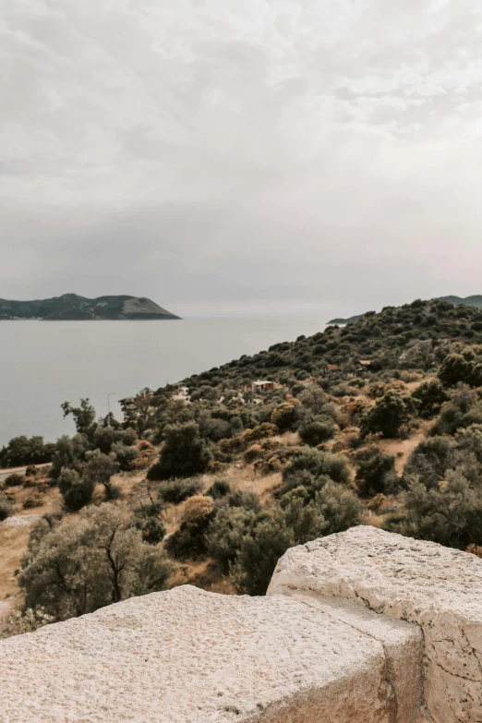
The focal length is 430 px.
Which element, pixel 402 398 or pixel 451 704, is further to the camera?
pixel 402 398

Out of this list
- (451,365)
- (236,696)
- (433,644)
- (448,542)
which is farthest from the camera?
(451,365)

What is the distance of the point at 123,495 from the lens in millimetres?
21359

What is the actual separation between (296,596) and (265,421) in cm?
2574

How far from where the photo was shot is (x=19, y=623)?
7230mm

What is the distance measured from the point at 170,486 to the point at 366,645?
1778cm

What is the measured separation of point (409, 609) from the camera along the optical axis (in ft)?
7.47

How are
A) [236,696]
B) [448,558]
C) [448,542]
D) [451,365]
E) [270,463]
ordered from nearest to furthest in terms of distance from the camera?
[236,696]
[448,558]
[448,542]
[270,463]
[451,365]

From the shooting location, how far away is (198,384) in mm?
56375

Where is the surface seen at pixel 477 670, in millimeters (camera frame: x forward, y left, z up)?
(2006, -1114, -1455)

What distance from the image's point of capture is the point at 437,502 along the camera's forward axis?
905cm

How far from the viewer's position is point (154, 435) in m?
32.2

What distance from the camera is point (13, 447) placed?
3759 cm

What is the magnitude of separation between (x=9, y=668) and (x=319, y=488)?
12333mm

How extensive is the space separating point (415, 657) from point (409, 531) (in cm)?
751

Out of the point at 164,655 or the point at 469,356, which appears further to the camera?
the point at 469,356

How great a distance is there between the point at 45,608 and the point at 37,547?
10.7 ft

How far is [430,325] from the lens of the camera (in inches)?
2085

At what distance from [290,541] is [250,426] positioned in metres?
19.7

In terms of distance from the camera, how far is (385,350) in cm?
4594

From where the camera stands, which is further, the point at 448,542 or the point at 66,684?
the point at 448,542

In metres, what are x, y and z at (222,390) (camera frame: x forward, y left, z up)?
(48.19, 2.03, -3.23)

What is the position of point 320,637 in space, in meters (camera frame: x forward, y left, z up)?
(2.20, -0.41, -1.42)
